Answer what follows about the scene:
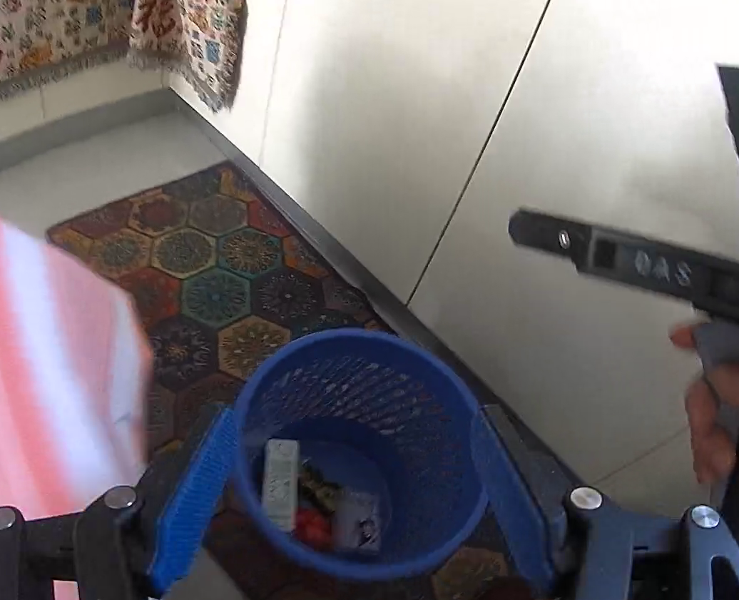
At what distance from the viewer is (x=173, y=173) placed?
0.924 metres

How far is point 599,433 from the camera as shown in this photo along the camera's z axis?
503mm

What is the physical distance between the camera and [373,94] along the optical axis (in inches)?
21.56

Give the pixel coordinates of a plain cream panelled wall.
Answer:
(431, 85)

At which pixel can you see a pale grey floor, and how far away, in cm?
[89, 163], 87.3 cm

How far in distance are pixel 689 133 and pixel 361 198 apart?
47.2cm

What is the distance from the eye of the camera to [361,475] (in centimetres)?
57.1

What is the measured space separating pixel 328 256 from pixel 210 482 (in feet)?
2.501

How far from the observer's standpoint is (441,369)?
43.3cm

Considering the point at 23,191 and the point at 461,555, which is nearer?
the point at 461,555

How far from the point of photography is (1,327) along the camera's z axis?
0.438 ft

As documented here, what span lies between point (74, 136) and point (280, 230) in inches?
24.92

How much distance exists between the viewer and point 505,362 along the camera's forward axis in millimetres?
579

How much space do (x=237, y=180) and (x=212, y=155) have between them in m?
0.128

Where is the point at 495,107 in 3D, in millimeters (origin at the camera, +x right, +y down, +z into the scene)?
(139, -209, 432)

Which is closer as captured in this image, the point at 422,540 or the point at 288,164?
the point at 422,540

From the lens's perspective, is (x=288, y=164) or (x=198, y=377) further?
(x=288, y=164)

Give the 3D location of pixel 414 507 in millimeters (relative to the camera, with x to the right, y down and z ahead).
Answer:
(56, 254, 493)

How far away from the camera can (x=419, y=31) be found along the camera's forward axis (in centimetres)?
44.8
